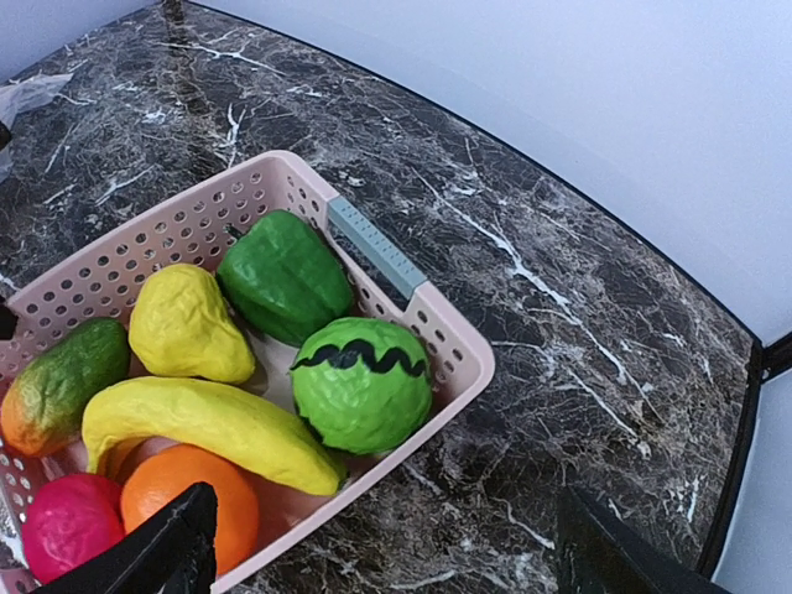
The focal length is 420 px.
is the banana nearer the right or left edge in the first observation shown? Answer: left
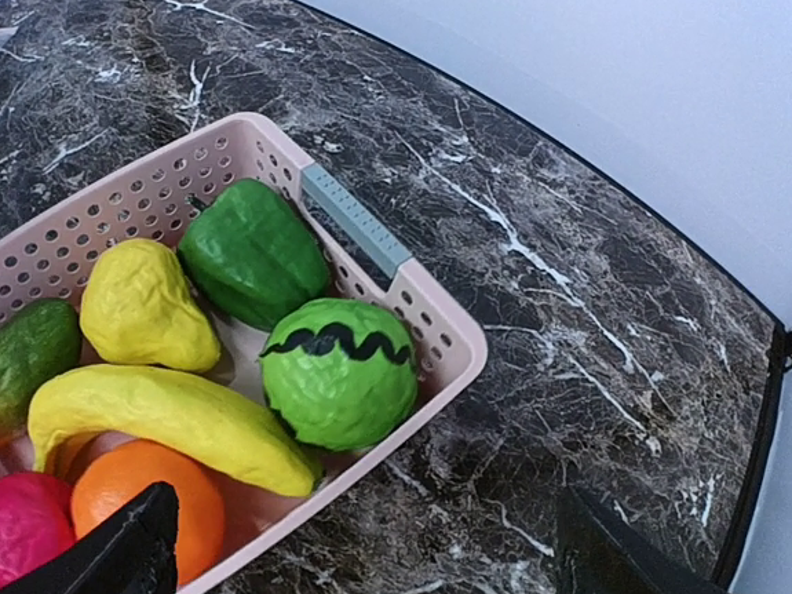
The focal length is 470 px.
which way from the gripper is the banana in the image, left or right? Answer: left
